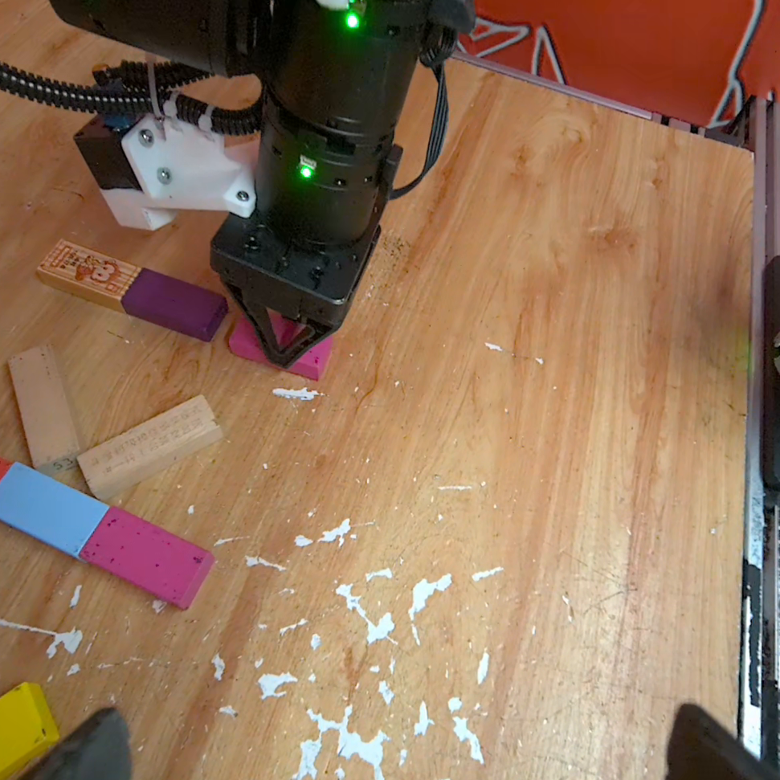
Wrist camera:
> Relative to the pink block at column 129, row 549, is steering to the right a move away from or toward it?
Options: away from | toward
away from
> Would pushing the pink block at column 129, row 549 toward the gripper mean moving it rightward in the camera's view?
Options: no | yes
yes
